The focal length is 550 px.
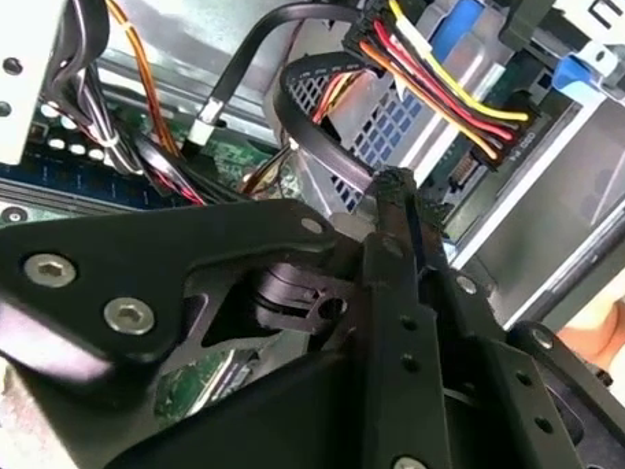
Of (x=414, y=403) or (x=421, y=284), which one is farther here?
(x=421, y=284)

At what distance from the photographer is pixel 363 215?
14.0cm

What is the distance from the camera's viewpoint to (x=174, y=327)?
0.250 ft

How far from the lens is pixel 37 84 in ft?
0.39

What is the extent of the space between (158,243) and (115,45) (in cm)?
21.4

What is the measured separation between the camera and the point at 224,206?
0.344 ft

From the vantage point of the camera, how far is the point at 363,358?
0.08 m

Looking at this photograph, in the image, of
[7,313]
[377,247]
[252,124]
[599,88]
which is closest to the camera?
[7,313]

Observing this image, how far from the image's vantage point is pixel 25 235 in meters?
0.08

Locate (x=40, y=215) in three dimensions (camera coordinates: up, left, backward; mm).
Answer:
(10, 145, -302)

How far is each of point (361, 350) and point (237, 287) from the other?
3.2 cm

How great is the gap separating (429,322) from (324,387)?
0.02 m

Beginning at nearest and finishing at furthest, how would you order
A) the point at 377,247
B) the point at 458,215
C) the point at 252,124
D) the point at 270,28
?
the point at 377,247
the point at 458,215
the point at 270,28
the point at 252,124

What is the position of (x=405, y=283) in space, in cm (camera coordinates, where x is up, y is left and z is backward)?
(-0.9, -1.8, -10.3)

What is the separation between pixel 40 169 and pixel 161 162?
6.7cm

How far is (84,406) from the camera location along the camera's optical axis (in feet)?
0.23

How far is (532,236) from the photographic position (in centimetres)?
25.2

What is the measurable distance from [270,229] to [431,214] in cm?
5.6

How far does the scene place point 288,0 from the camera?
0.28m

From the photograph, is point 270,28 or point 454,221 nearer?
point 454,221

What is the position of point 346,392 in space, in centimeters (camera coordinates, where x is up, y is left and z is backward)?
(-2.4, -0.5, -8.1)

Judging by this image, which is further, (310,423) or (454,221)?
(454,221)

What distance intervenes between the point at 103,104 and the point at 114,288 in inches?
5.67
